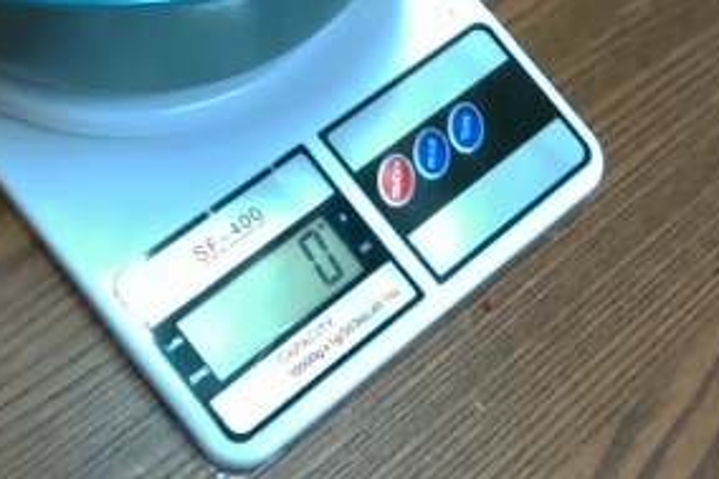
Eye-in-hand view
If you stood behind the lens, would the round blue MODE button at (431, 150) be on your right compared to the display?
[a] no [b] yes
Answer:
[b]
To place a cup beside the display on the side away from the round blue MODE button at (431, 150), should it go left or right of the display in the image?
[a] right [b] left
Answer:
[b]
